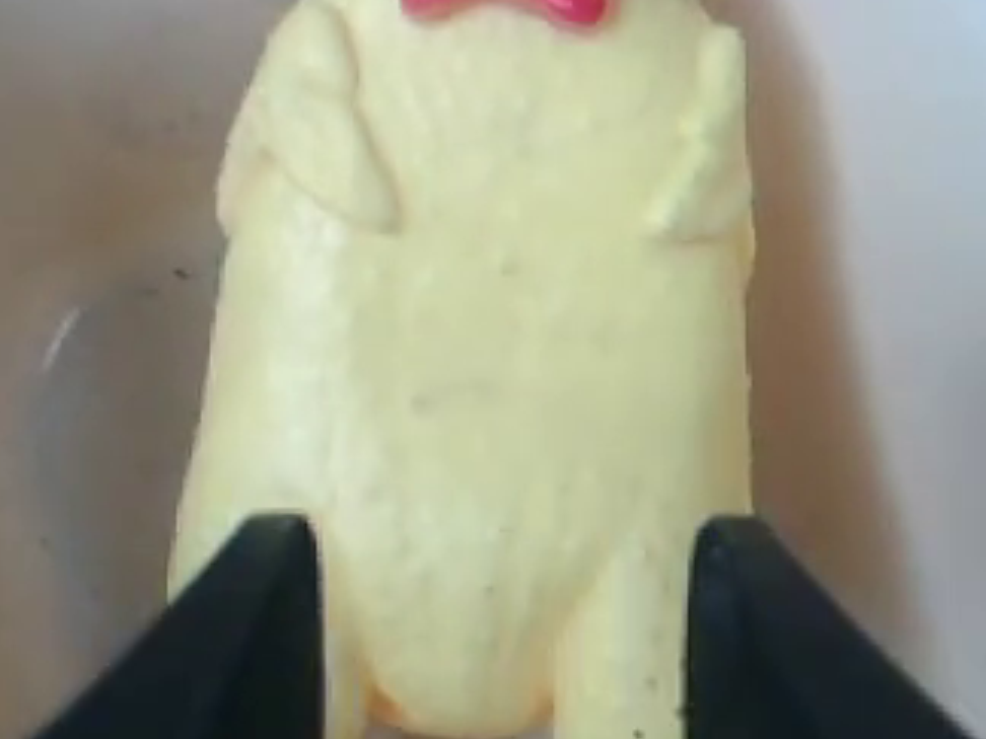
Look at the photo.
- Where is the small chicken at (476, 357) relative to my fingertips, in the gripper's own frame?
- 4 millimeters left / 23 millimeters down / 97 millimeters forward.
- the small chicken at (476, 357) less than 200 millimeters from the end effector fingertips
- Yes.
